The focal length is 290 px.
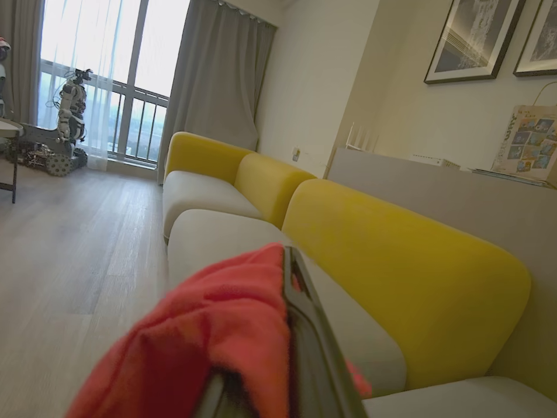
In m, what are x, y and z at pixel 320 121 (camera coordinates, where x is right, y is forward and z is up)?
(0.317, 2.193, 0.662)

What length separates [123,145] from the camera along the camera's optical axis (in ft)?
11.14

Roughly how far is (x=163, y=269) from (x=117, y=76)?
2.64 m

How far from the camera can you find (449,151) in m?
1.57

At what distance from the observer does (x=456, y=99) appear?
62.41 inches

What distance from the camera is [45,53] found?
2.73 m

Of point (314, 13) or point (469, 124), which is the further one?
point (314, 13)

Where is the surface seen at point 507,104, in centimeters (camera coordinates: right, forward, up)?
(107.8, 134.2, 49.0)

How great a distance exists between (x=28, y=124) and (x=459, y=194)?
11.676 feet

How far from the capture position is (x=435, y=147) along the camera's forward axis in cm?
164.8

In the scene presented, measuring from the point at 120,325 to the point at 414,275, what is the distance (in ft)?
3.40

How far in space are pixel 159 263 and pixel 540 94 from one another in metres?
1.99

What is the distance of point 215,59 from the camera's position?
3222mm

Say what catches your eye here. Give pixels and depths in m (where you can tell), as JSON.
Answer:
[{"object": "paper bag", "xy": [547, 145], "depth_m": 0.988}, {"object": "window", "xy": [97, 86]}]

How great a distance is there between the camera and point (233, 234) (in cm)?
126.6

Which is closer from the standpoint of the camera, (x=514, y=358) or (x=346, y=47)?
(x=514, y=358)

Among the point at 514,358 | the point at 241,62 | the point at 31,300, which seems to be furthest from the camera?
the point at 241,62

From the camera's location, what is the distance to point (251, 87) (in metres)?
3.46
